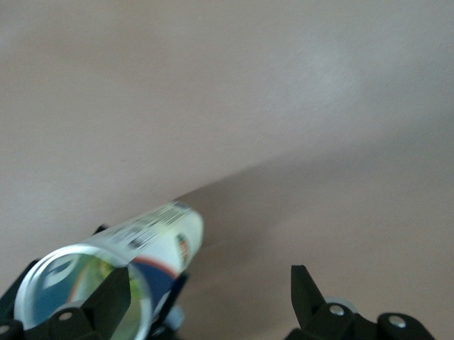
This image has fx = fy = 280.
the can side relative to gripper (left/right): Left.
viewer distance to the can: 0.200 metres.
